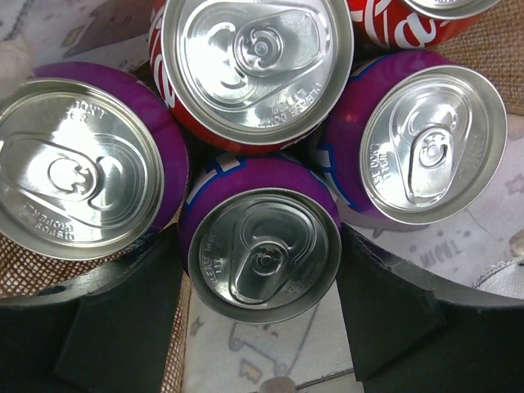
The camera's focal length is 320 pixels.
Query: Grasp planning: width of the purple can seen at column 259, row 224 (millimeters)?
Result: 55 millimeters
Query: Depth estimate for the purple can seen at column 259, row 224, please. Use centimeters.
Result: 10.5 centimeters
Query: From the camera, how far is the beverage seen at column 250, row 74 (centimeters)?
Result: 9.1 centimeters
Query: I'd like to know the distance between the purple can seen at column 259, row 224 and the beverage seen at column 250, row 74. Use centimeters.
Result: 4.6 centimeters
